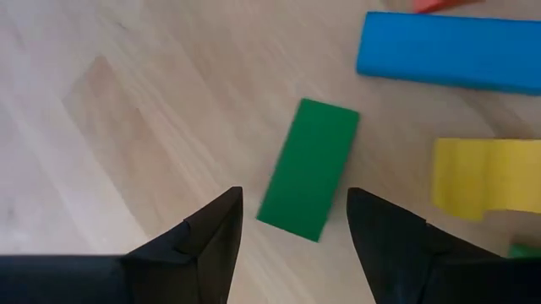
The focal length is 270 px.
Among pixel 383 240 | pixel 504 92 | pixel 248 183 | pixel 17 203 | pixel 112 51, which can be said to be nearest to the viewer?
pixel 383 240

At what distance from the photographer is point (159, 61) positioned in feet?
0.535

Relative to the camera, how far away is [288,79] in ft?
0.463

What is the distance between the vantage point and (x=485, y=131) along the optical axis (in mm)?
118

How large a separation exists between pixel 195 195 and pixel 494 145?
0.482ft

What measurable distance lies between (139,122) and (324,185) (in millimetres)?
121

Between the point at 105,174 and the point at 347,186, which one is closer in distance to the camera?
the point at 347,186

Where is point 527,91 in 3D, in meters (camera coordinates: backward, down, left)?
(-0.105, -0.025, -0.099)

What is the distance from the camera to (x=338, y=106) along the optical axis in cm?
13.5

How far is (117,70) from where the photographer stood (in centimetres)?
17.3

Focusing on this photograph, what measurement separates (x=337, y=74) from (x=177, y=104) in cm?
9.3

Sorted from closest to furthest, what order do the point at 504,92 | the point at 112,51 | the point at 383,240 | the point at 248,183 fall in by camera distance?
the point at 383,240 < the point at 504,92 < the point at 248,183 < the point at 112,51

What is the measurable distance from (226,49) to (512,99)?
136 mm

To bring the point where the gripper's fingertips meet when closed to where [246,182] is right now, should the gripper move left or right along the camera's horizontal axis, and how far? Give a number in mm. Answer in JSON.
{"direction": "left", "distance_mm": 25}

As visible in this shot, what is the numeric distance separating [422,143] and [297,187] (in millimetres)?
60

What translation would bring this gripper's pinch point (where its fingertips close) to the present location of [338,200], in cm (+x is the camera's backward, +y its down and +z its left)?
(-2.8, 0.4, -2.3)

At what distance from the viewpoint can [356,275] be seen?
13.8 centimetres

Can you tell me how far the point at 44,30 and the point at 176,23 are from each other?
108mm

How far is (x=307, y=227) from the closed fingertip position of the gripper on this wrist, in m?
0.018

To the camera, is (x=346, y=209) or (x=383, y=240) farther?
(x=346, y=209)

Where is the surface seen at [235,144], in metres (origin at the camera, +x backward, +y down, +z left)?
(-0.152, -0.006, 0.021)

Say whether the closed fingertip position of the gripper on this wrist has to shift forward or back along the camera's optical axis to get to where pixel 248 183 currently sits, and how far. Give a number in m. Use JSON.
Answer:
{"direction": "forward", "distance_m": 0.042}

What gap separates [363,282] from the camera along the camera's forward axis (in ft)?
0.449

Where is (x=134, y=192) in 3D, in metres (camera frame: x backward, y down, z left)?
(-0.175, 0.024, 0.088)

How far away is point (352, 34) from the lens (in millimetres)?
131

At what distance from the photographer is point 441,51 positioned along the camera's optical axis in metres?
0.107
